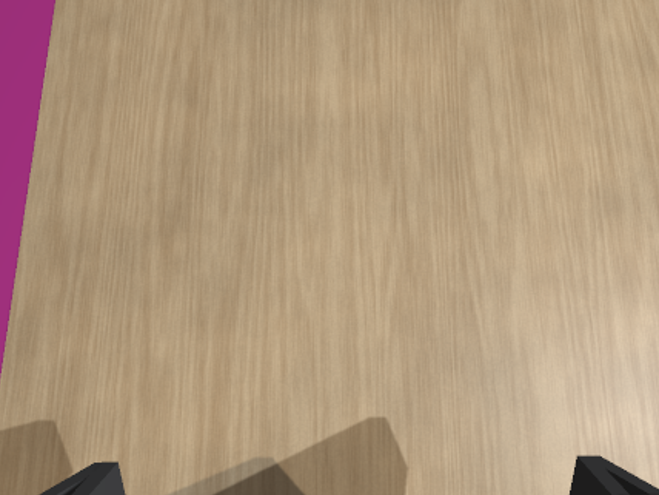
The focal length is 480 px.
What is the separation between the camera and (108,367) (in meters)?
0.155

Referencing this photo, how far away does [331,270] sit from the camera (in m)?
0.161

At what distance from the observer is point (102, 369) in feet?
0.509

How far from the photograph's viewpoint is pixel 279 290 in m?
0.160

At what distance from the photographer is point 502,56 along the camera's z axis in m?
0.182

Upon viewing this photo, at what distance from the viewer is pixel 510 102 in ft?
0.578

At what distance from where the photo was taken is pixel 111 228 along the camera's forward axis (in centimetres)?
16.9

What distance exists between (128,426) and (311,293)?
71mm

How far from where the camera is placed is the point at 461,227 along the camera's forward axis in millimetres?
163

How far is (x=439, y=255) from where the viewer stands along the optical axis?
16.1cm

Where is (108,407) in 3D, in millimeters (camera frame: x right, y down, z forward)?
(-70, 51, 152)

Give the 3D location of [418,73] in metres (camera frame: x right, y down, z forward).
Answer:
(0.033, -0.064, 0.182)

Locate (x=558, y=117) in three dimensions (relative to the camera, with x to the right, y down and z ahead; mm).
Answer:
(84, -47, 174)
